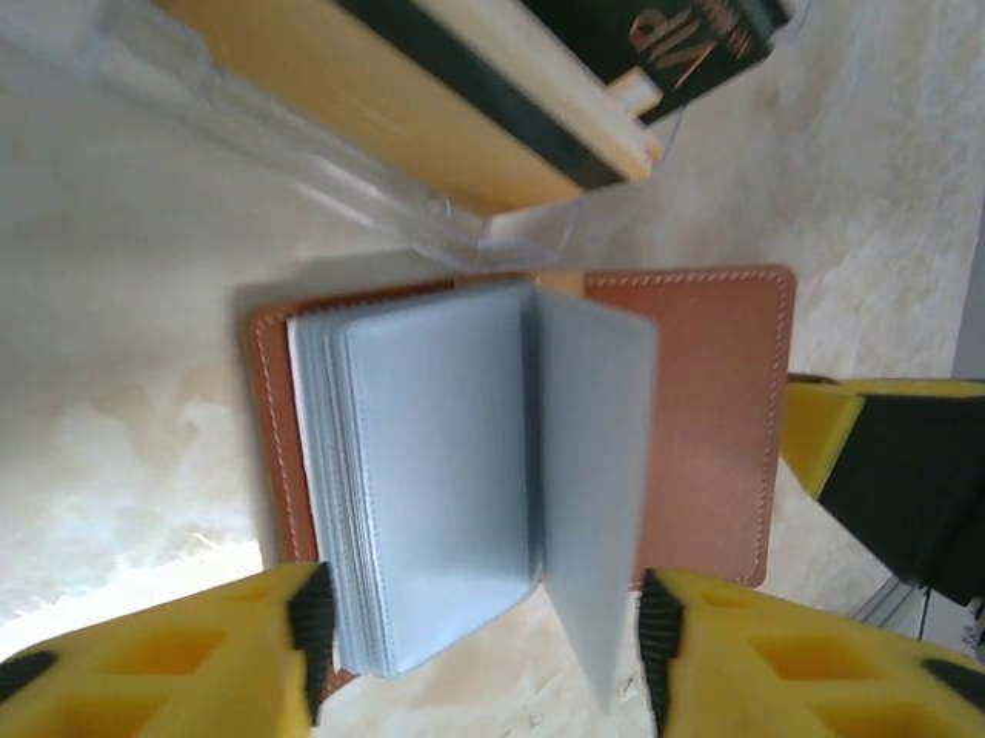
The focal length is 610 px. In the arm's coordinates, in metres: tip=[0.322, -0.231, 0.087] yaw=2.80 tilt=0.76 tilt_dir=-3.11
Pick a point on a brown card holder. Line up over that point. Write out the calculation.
Brown card holder: at (724, 319)
Spot straight below the gripper: (303, 479)
Offset right in the picture: about 0.105 m
Offset up in the picture: about 0.034 m
Picture right, in the arm's axes = (cos(yaw), sin(yaw)) = (cos(2.80), sin(2.80)) = (-0.942, 0.335)
Picture up, in the arm's axes = (-sin(yaw), cos(yaw)) = (-0.335, -0.942)
Move = offset right * picture right + offset up * picture up = 0.105 * (-0.942, 0.335) + 0.034 * (-0.335, -0.942) = (-0.110, 0.003) m
Goal = tip + move = (0.322, -0.231) + (-0.110, 0.003) = (0.212, -0.228) m
Length of the move = sqrt((-0.110)^2 + 0.003^2) = 0.110 m
Lined up before moving (within 0.02 m)? 0.110 >= 0.02, so no
